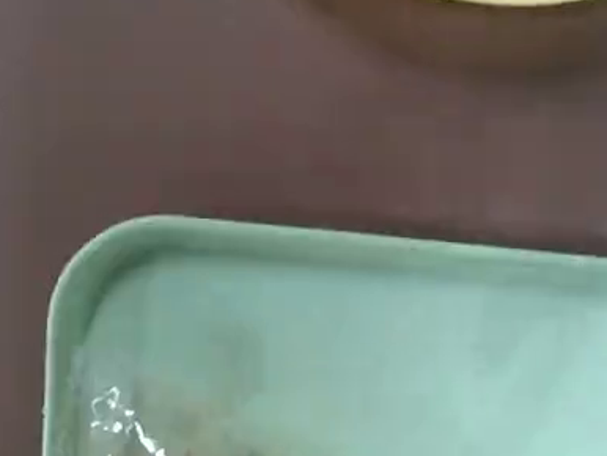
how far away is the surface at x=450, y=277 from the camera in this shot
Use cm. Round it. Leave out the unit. 19
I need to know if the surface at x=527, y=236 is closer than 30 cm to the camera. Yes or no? yes
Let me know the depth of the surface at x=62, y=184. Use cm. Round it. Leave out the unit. 18
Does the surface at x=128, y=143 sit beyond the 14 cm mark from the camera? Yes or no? yes
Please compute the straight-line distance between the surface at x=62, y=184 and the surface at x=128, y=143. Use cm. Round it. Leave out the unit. 2
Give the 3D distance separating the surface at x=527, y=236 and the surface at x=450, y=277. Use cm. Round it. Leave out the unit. 3
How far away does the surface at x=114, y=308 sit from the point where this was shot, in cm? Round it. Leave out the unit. 18
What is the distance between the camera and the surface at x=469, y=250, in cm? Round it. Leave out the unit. 19
